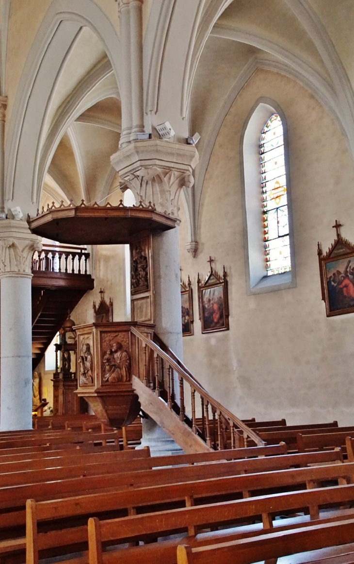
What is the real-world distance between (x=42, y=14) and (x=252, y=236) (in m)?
6.27

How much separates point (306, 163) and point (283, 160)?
96 cm

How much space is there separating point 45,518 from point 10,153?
34.7ft

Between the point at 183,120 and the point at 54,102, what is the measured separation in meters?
5.80

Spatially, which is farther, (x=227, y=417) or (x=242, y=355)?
(x=242, y=355)

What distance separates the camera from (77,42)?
12.0m

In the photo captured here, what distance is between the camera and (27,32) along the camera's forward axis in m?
11.9

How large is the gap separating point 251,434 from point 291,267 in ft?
23.9

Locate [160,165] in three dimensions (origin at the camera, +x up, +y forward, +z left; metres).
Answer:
(1.46, 7.78, 0.21)

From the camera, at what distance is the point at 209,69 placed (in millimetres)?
14461

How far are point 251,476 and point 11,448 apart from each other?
3830 millimetres

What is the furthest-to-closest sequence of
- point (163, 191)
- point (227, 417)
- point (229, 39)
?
point (229, 39)
point (163, 191)
point (227, 417)

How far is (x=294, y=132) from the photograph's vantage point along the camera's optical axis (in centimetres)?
1302

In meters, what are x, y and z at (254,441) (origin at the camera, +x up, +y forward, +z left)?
(-1.51, 5.86, -0.74)

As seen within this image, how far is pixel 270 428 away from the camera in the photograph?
7.92 meters

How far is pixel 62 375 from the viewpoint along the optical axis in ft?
58.4

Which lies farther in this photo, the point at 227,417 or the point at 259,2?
the point at 259,2

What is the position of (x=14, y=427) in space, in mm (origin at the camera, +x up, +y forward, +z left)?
(-2645, 11273, 2959)

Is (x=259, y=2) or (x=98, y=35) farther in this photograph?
(x=259, y=2)

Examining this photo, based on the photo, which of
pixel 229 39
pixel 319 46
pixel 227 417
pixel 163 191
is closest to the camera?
pixel 227 417

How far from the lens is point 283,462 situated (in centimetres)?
415

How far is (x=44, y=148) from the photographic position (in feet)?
42.7

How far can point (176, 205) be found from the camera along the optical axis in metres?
8.00
